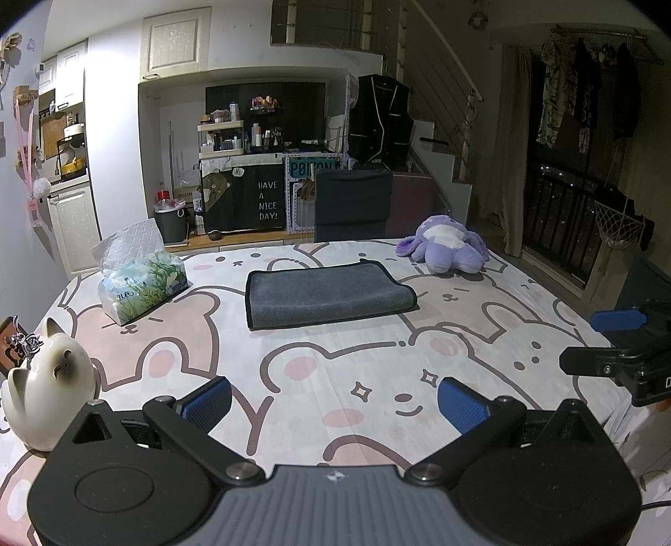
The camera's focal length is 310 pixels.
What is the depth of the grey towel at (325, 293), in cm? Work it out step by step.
Actual span ~ 29.9 cm
Opposite edges: (245, 302), (405, 285)
Span in the image = sqrt((405 - 245)**2 + (302 - 285)**2) = 161 px
Depth = focal length * actual span / span in the image = 310 * 29.9 / 161 = 57.6 cm
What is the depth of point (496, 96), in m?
2.28
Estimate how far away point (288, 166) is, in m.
2.02
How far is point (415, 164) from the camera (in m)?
2.19
